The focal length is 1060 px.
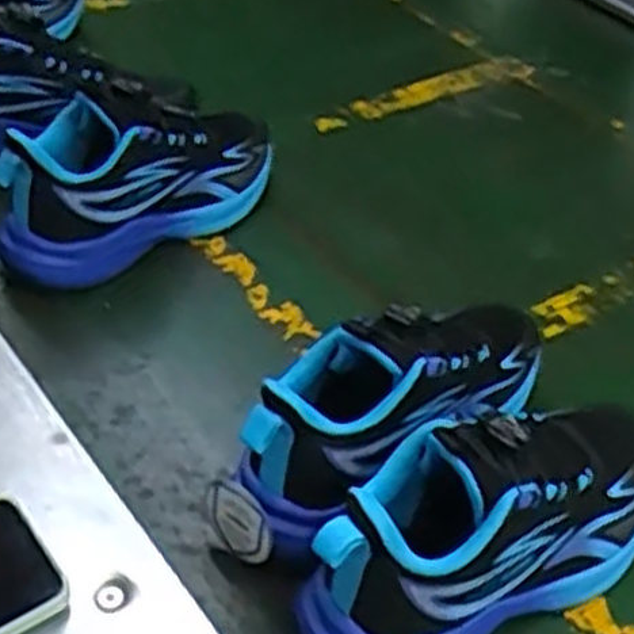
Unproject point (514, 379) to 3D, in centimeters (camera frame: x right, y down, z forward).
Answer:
(12.1, 3.8, 64.7)

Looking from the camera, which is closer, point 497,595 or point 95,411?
point 497,595

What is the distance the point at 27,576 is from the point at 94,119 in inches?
13.70

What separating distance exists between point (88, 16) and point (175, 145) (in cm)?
37.3

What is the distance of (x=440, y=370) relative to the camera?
22.39 inches

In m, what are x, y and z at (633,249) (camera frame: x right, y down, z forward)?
(0.246, -0.052, 0.814)

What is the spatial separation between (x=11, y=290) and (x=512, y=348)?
1.144 feet

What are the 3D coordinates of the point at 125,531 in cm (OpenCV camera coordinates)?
(-10.1, 11.2, 56.5)

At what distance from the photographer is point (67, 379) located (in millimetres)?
689

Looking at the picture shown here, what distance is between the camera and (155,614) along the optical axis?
1.743 feet

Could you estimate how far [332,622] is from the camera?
0.50 m

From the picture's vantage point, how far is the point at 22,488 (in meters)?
0.58

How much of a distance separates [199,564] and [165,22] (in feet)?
2.21

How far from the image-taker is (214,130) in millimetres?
803

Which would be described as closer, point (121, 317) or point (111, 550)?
point (111, 550)

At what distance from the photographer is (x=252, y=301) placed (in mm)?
746

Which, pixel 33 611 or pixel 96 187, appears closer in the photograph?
pixel 33 611

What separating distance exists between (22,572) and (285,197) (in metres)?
0.43

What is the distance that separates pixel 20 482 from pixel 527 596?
0.28 m

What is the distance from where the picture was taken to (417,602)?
1.610 ft

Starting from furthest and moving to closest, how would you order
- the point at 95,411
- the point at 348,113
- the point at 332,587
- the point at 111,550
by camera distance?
1. the point at 348,113
2. the point at 95,411
3. the point at 111,550
4. the point at 332,587

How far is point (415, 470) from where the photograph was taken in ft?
1.72

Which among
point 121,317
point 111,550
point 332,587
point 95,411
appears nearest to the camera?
point 332,587
